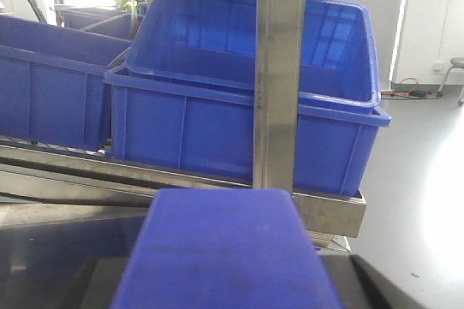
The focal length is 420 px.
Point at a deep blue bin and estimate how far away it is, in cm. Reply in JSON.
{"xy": [226, 304], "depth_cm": 7.3}
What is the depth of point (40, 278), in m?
0.516
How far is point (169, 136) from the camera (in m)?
0.729
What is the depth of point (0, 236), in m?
0.605
